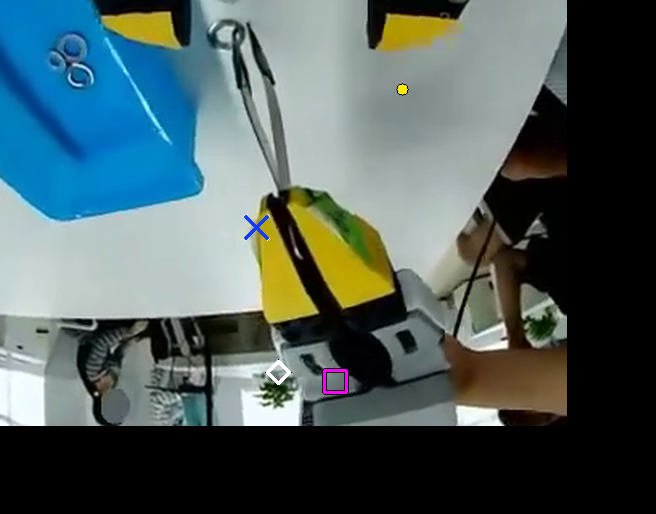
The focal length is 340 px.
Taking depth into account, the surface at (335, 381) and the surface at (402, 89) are 18.1 cm apart.
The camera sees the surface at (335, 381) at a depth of 16.0 cm.
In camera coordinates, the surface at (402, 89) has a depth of 20.2 cm.
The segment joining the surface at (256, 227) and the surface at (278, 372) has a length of 302.2 cm.
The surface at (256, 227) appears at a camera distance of 10.6 cm.
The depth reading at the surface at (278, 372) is 278.0 cm.
